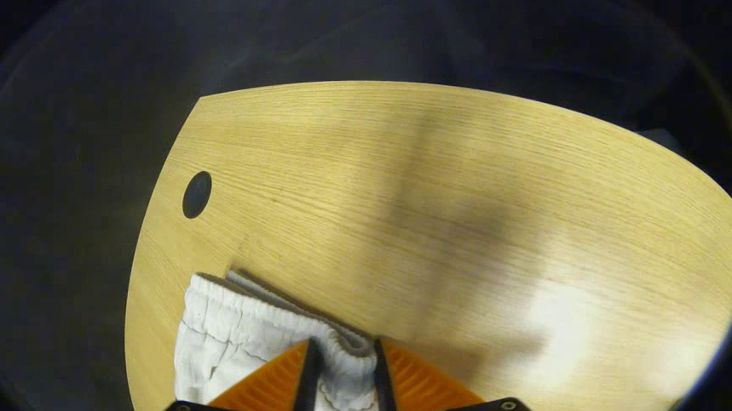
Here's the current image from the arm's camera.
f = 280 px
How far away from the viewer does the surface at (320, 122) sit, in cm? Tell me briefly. The distance between the lens and the surface at (320, 122) is 20.5 cm.
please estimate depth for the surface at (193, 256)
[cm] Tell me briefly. Along the camera's viewing axis, the surface at (193, 256) is 22.3 cm out.
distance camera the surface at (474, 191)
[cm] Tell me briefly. The distance from the camera to the surface at (474, 191) is 14.0 cm.
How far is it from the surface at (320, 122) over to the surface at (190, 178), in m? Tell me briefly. Going straight from the surface at (320, 122) to the surface at (190, 178) covers 0.183 m.
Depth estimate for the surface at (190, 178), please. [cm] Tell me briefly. The surface at (190, 178) is at a depth of 27.0 cm.
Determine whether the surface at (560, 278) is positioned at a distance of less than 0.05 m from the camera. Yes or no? No.
